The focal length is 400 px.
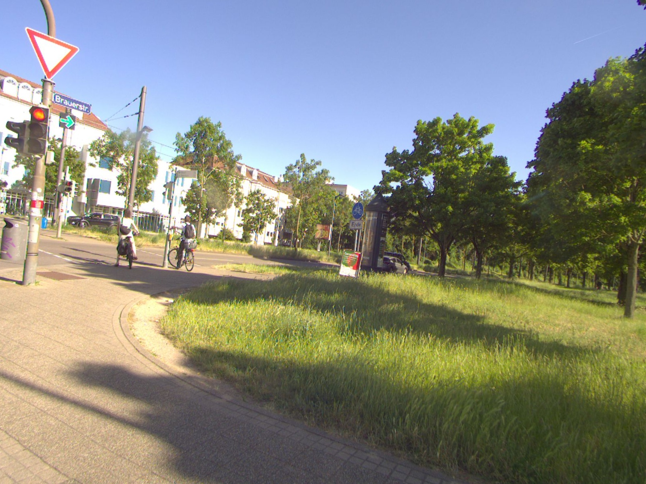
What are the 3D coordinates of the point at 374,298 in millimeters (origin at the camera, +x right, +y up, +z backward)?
(1256, -1349, -9834)

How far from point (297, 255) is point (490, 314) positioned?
78.0 ft

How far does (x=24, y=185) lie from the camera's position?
40.4 metres

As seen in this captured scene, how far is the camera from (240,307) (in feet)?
22.8

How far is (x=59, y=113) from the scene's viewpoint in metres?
6.94

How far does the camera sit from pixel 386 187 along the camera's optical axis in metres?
25.7

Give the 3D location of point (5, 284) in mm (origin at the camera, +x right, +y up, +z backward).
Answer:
(-5812, -743, -7048)

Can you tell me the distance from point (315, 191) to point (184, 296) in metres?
25.2

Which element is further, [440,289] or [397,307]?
[440,289]

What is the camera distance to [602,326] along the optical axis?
12708mm

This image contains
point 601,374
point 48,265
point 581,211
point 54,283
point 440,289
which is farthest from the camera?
point 581,211

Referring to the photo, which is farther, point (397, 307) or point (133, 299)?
point (397, 307)

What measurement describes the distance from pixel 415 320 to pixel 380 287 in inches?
170

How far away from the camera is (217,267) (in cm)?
1674

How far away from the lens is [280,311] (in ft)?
21.3

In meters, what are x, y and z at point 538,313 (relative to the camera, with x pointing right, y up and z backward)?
(7.15, -2.28, -13.45)

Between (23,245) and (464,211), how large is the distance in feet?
83.6

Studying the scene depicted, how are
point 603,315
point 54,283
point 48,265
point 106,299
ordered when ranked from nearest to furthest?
point 106,299 → point 54,283 → point 48,265 → point 603,315

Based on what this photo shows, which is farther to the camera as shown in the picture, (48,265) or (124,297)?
(48,265)

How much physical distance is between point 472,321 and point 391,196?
21.0 metres

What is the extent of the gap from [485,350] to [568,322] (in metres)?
8.37

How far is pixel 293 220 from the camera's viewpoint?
4742 centimetres

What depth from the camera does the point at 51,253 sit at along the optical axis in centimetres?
1323
